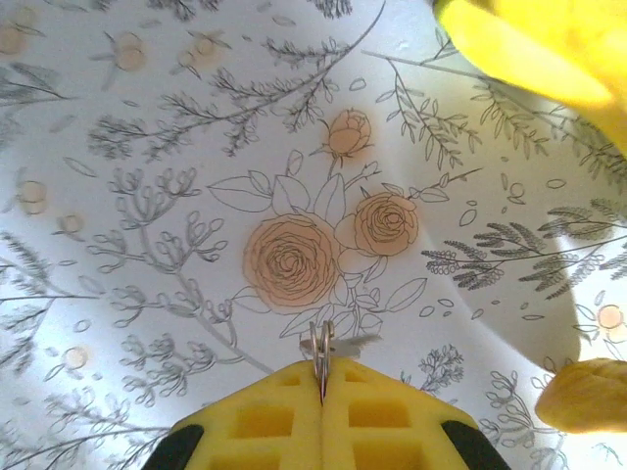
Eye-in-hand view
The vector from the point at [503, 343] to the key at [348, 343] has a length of 6.5 centimeters.
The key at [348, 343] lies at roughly 15.8 centimeters from the camera.
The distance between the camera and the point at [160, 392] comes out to 15.7 centimeters.
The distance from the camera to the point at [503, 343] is 16.0 centimeters.
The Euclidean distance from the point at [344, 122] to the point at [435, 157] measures 4.0 centimeters.
